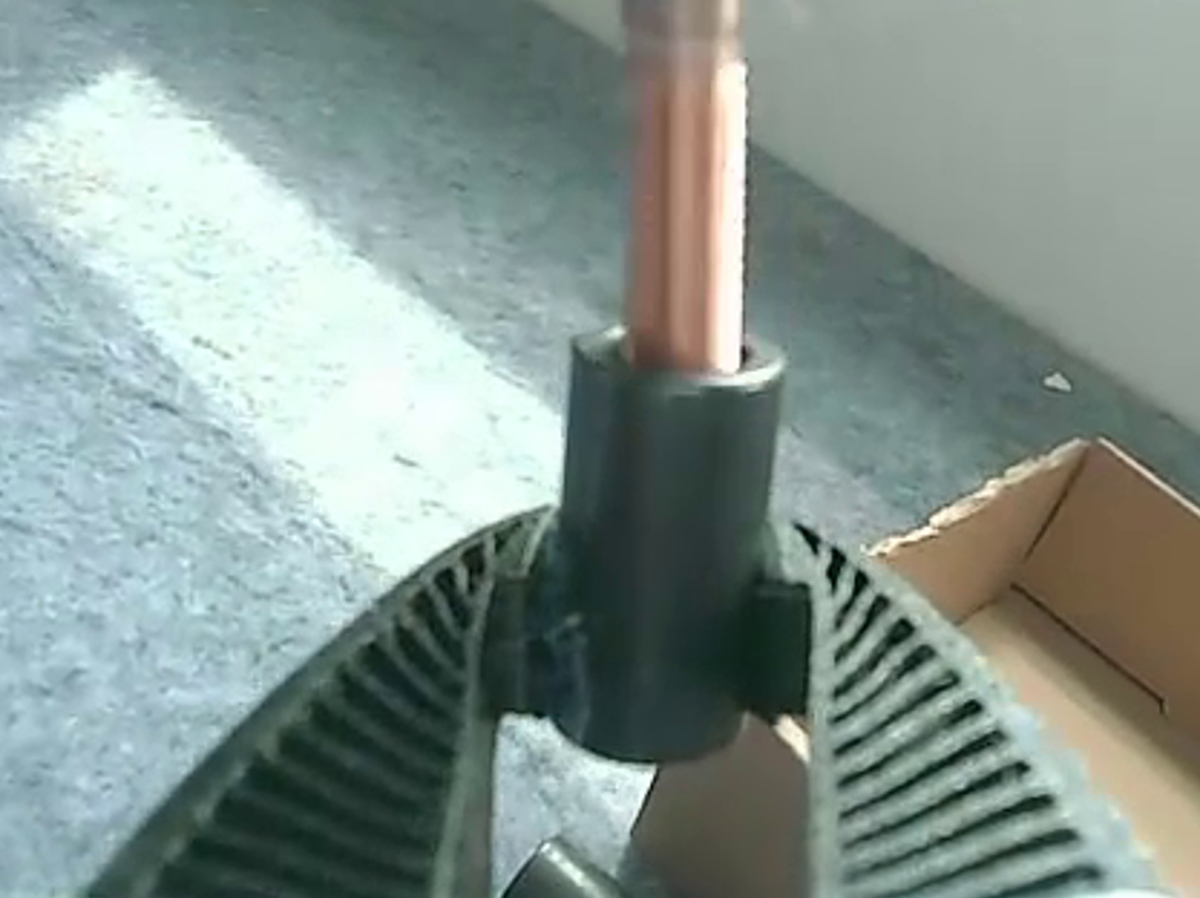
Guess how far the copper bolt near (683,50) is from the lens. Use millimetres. 104 mm
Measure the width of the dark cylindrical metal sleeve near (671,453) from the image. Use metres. 0.018 m
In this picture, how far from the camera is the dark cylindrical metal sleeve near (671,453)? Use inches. 4.3 in
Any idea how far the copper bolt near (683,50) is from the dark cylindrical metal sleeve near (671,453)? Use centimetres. 3.3 cm
